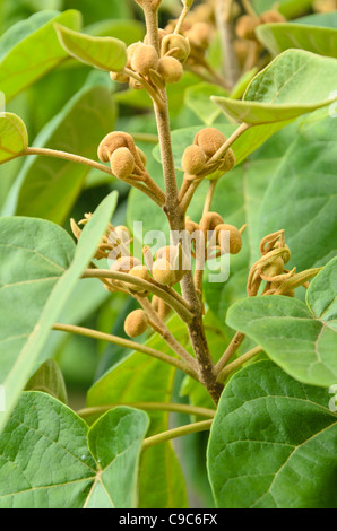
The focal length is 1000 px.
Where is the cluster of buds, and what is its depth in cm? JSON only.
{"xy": [155, 61], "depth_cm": 37.0}
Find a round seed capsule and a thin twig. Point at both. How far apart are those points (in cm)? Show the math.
Round seed capsule: at (122, 163), depth ≈ 37.0 cm
Thin twig: at (127, 346), depth ≈ 41.1 cm
Offset across the image ≈ 7.1 cm
Depth offset = 41.1 − 37.0 = 4.1 cm
Total distance = √(offset across the image² + depth offset²) = √(7.1² + 4.1²) = 8.2 cm
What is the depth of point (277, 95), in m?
0.398
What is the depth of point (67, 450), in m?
0.401
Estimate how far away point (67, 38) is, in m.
0.340
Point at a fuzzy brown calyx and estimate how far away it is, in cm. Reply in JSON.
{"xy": [114, 145], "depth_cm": 38.1}
